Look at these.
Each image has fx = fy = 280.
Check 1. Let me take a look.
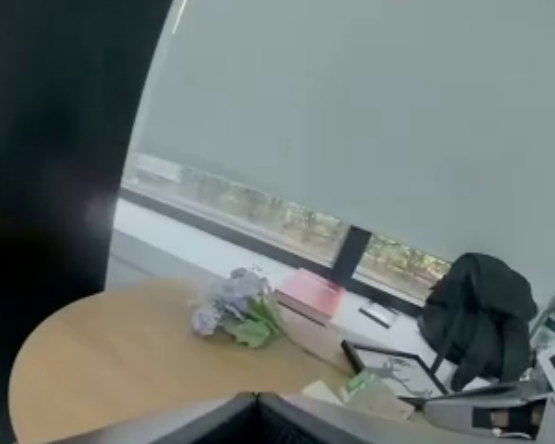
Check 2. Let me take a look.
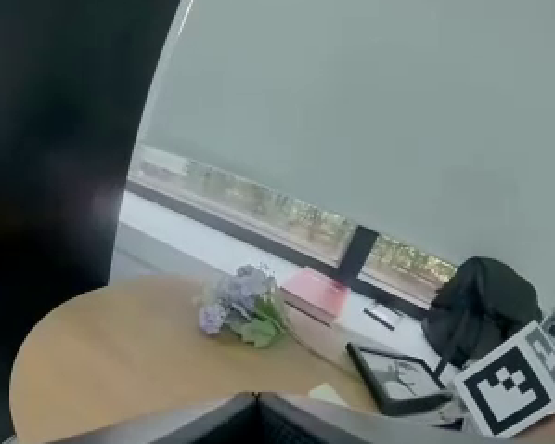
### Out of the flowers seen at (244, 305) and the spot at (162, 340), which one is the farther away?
the flowers seen at (244, 305)

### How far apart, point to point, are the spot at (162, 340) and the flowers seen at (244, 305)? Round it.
13 cm

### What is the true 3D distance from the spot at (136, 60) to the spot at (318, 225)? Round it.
81 cm

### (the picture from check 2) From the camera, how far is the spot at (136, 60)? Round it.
43 cm

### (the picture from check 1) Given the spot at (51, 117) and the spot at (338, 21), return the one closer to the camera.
the spot at (51, 117)

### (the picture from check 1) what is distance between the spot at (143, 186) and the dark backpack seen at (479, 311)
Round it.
135 cm

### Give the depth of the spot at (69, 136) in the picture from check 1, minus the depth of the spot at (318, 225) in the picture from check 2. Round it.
-70 cm

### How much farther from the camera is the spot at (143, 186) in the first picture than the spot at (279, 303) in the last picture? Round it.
74 cm

